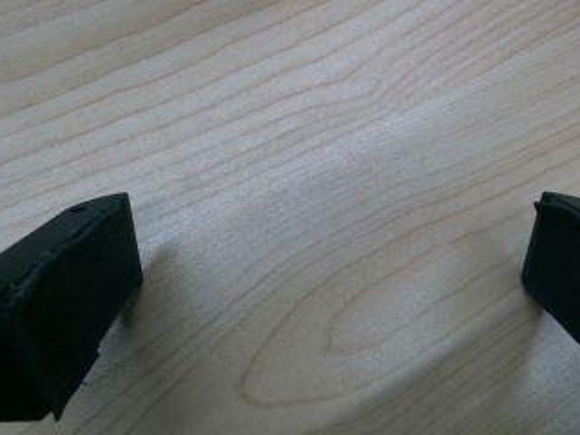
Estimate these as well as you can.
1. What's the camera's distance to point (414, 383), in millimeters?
87 mm.
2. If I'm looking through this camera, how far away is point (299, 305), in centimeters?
9.4 cm.
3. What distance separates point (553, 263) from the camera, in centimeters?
7.6 cm.
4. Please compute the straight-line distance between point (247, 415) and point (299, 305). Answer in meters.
0.027 m.
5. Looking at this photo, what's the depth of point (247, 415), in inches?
3.4 in.
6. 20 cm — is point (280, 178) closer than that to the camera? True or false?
True.
